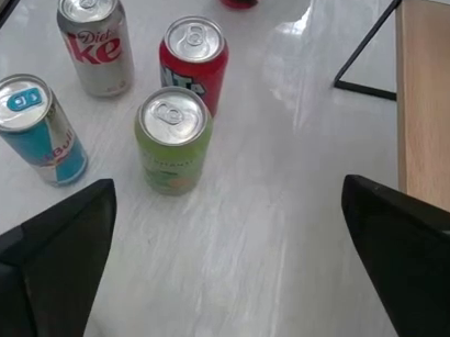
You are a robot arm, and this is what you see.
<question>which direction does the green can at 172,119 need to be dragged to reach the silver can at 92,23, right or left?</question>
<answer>Left.</answer>
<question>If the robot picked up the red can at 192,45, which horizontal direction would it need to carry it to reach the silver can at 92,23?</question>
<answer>Left.</answer>
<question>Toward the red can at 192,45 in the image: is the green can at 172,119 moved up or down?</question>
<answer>Up.</answer>
